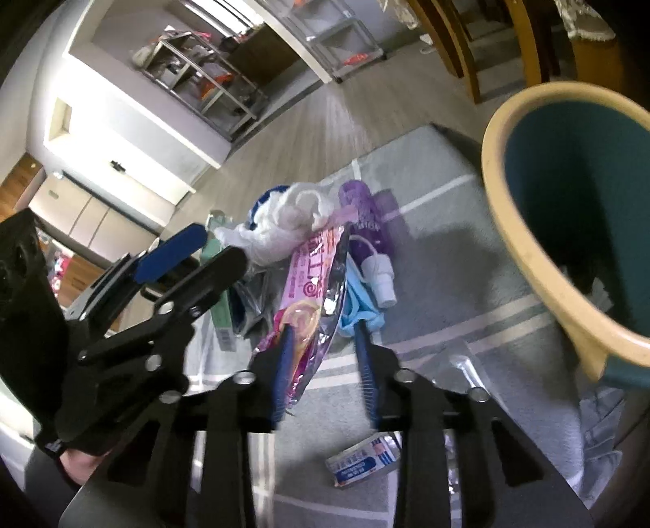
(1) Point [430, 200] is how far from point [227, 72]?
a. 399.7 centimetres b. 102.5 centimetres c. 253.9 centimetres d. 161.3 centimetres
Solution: c. 253.9 centimetres
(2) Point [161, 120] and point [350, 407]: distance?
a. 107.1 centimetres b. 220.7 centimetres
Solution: b. 220.7 centimetres
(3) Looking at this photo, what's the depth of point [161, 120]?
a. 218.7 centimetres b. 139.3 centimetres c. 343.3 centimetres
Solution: b. 139.3 centimetres
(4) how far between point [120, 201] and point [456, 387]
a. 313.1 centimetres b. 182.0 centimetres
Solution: a. 313.1 centimetres
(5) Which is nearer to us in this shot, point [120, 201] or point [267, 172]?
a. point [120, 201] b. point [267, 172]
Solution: b. point [267, 172]
